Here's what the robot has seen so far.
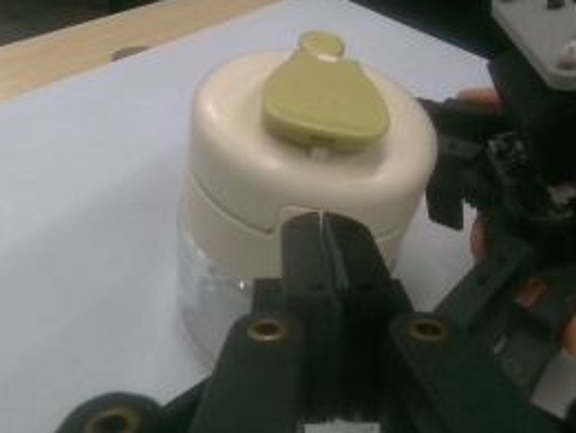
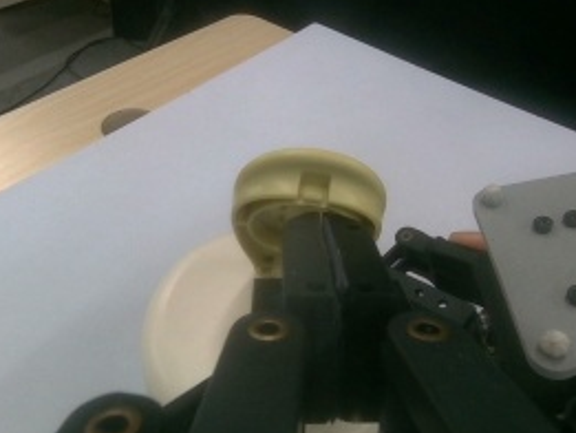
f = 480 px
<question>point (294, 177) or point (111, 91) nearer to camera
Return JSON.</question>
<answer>{"answer": "point (294, 177)"}</answer>
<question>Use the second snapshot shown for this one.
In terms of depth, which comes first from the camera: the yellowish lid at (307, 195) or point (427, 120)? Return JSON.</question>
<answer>{"answer": "yellowish lid at (307, 195)"}</answer>
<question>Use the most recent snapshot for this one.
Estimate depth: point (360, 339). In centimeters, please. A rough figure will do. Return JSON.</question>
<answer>{"answer_cm": 8}</answer>
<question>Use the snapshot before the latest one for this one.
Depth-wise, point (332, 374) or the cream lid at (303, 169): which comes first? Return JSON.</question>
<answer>{"answer": "point (332, 374)"}</answer>
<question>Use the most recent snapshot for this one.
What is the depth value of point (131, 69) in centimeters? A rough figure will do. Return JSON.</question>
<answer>{"answer_cm": 46}</answer>
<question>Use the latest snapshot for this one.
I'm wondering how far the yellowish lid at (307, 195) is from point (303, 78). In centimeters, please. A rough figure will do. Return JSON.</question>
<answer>{"answer_cm": 37}</answer>
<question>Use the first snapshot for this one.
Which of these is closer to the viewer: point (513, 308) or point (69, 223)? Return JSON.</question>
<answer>{"answer": "point (513, 308)"}</answer>
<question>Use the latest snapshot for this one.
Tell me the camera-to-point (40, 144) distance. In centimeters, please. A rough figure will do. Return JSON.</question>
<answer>{"answer_cm": 37}</answer>
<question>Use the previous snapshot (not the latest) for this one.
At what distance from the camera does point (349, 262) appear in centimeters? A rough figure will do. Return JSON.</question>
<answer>{"answer_cm": 9}</answer>
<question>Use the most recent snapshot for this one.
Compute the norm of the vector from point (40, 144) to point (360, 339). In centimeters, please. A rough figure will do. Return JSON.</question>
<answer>{"answer_cm": 36}</answer>
